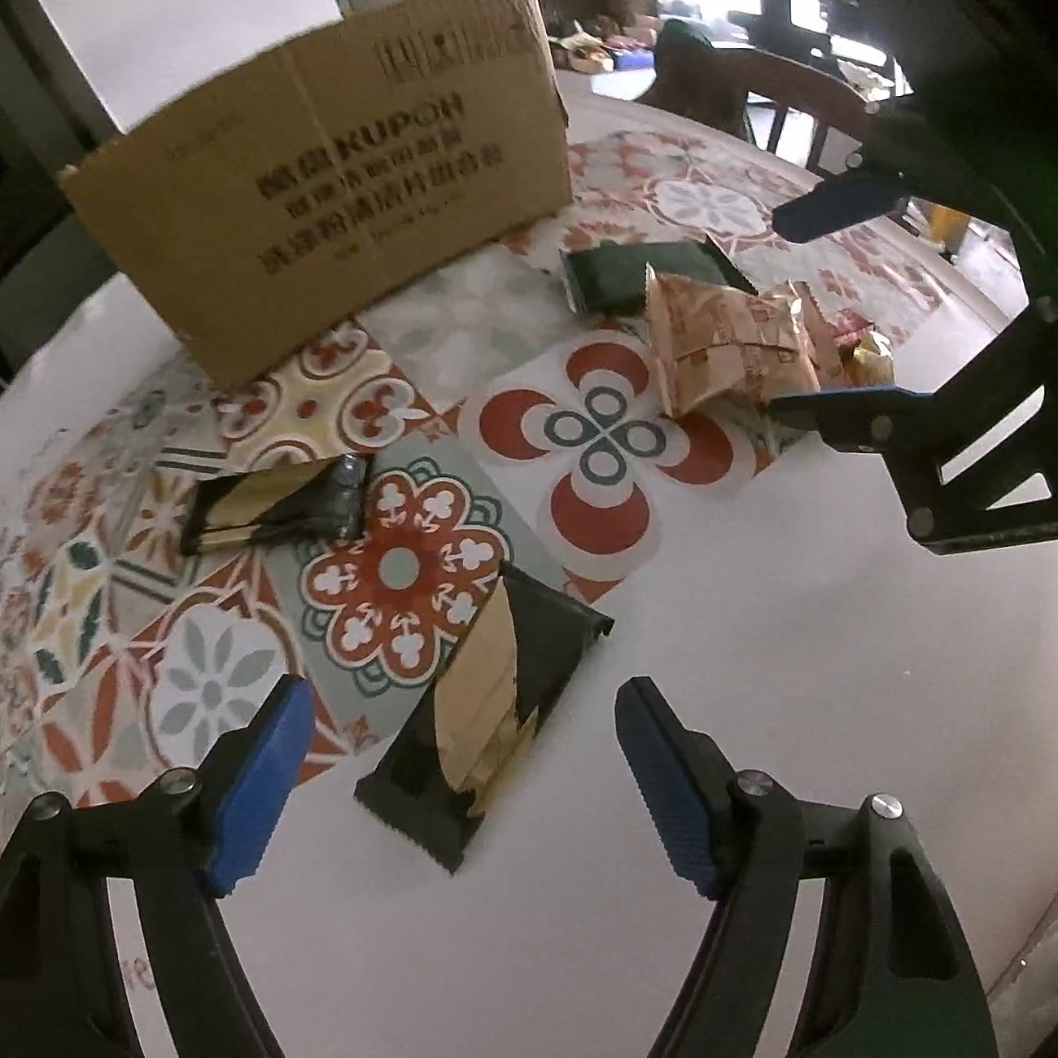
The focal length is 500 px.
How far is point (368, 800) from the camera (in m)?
0.142
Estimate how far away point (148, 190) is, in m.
0.126
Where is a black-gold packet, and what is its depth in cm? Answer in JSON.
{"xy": [435, 784], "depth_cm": 13.3}
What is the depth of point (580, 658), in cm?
14.1
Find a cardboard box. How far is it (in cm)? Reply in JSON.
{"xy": [363, 152], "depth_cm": 16.3}
